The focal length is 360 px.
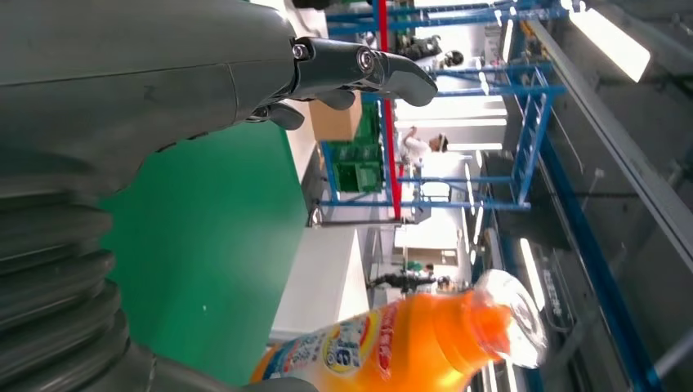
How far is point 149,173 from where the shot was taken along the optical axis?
39.2cm

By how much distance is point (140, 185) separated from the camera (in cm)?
38.0
